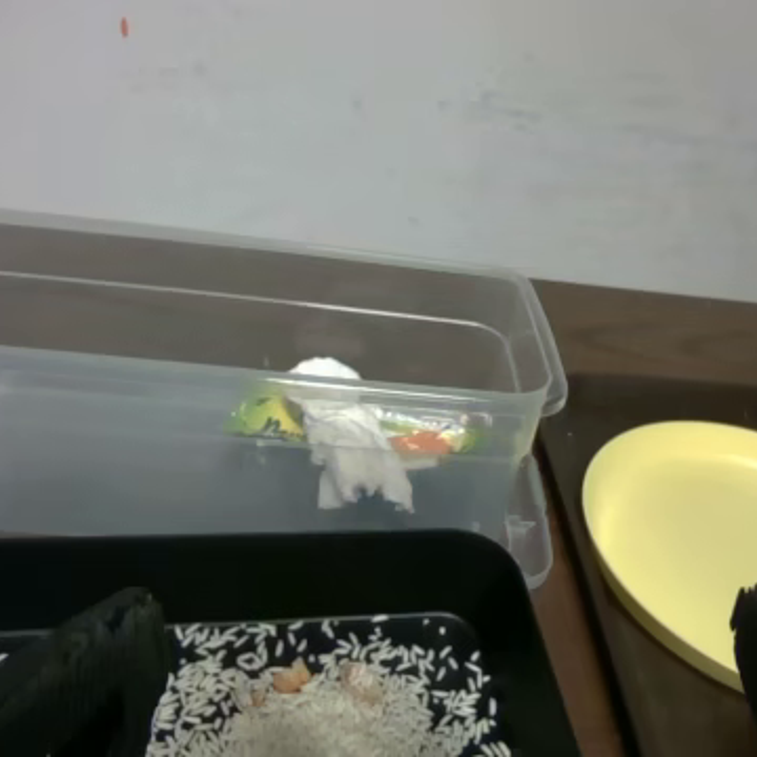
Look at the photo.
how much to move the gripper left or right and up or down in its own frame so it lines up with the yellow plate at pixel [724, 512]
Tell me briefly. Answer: Move 0.150 m to the right and 0.154 m down.
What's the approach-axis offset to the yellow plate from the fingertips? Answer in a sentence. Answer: For the fingertips to be even with the yellow plate, the arm must advance 0.228 m.
